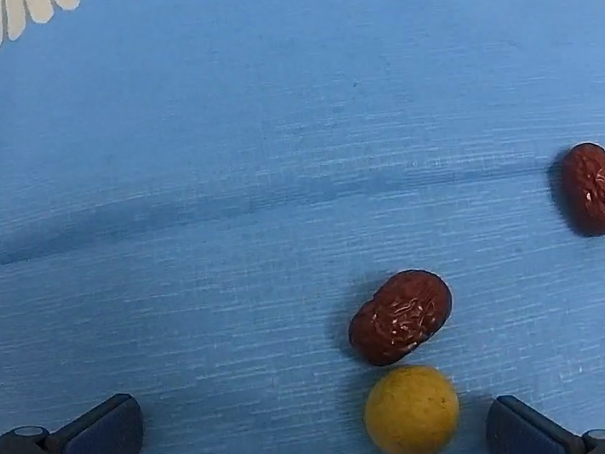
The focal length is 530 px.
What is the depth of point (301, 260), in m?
0.167
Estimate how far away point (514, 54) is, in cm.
20.2
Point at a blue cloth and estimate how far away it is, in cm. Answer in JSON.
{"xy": [193, 224], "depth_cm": 17.0}
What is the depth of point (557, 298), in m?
0.164
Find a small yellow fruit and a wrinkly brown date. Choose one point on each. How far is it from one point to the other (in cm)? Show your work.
Small yellow fruit: at (411, 413), depth: about 13.7 cm
Wrinkly brown date: at (400, 318), depth: about 14.8 cm
Difference in the image plane: about 2.5 cm
Depth difference = 14.8 - 13.7 = 1.1 cm
Total distance = sqrt(difference in the image plane^2 + depth difference^2) = sqrt(2.5^2 + 1.1^2) = 2.7 cm
